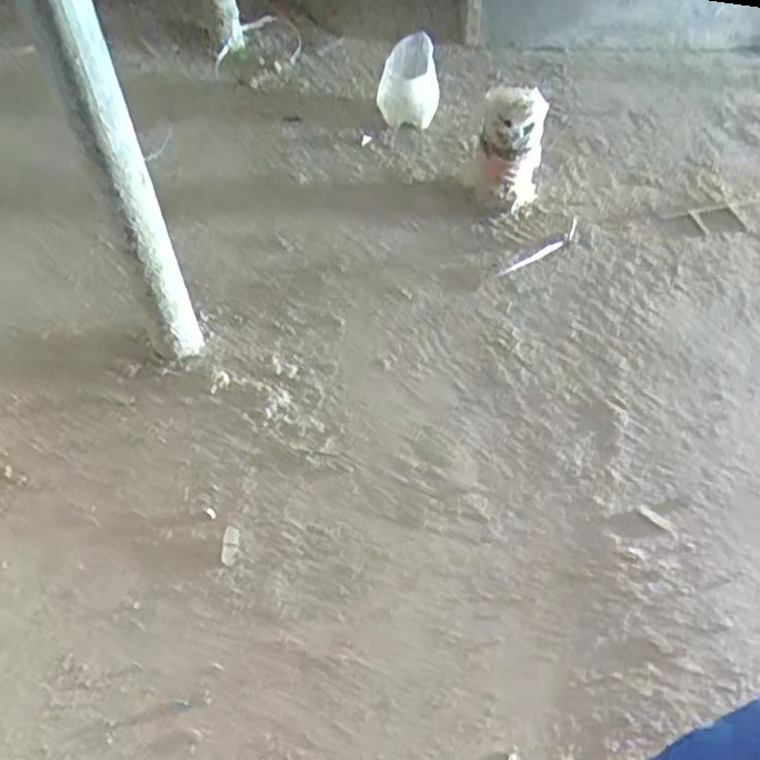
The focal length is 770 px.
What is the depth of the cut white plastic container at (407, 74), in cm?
101.8
